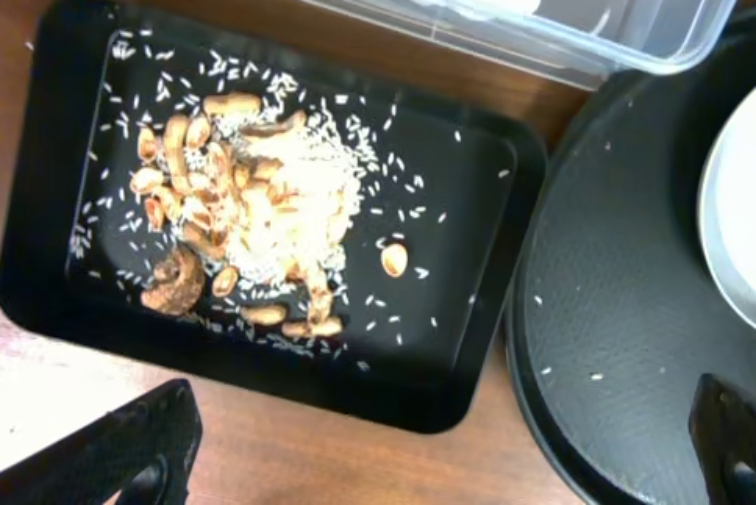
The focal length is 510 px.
Input: I'm aiming for the shallow black tray at pixel (42,177): left or right from here?
Output: left
Input: How far apart sideways are the gripper tips and the food scraps at pixel (261,210), and in what direction?
Output: 4.4 in left
Input: Robot, how far forward along the approach axis is the food scraps at pixel (261,210) from your fingertips?
Output: 8.0 in
